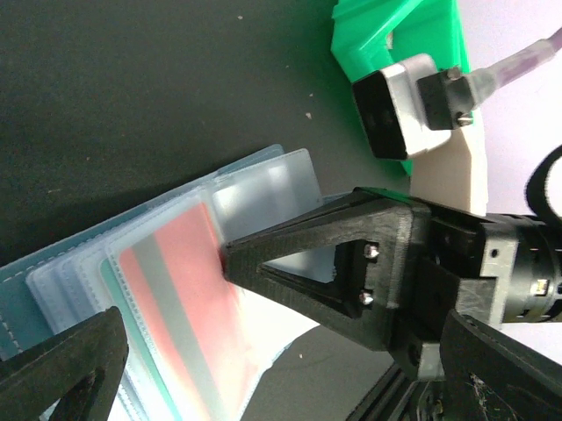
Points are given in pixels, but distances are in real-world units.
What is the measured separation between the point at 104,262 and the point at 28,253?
2.2 cm

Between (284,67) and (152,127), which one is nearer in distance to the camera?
(152,127)

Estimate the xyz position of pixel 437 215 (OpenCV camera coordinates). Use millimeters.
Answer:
(68, 1, 149)

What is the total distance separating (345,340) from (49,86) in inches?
9.36

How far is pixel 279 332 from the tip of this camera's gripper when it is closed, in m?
0.080

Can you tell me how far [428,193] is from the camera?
16.8cm

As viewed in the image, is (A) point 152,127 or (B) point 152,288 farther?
(A) point 152,127

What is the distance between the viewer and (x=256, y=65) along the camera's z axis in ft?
0.654

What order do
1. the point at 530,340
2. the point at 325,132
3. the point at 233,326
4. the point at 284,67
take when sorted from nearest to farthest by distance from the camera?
1. the point at 233,326
2. the point at 284,67
3. the point at 325,132
4. the point at 530,340

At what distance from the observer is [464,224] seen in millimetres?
134

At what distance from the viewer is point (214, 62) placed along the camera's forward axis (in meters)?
0.171

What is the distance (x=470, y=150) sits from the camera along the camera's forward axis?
0.462 ft

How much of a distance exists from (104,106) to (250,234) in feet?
0.264

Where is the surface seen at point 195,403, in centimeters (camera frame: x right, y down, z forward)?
(-3.2, 7.0, 12.5)

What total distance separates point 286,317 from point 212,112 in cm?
10.8

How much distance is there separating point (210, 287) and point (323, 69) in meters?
0.203

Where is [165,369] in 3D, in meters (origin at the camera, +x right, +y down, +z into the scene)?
(-0.040, 0.053, 0.117)

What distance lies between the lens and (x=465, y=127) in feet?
0.458

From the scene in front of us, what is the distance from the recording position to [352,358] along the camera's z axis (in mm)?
267

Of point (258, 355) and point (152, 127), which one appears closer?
point (152, 127)

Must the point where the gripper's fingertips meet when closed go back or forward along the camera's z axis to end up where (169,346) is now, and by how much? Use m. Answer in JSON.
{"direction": "forward", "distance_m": 0.023}

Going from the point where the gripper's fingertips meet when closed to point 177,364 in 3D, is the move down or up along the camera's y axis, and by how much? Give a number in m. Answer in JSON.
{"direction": "down", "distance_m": 0.020}

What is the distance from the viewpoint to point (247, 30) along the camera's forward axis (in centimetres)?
19.4

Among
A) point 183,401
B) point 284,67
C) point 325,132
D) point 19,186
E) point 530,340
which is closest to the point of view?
point 19,186

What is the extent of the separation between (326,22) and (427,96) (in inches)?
7.17

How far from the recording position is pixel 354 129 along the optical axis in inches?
12.18

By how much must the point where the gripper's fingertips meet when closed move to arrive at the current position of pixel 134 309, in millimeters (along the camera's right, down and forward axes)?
(-48, -2, 14)
